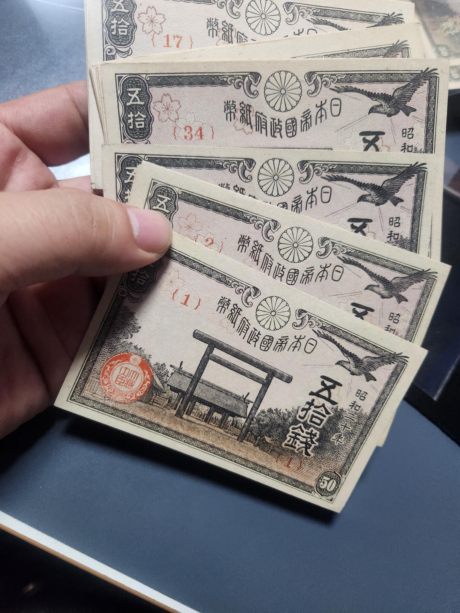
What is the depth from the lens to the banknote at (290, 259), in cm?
13.4
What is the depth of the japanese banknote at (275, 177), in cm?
13.2
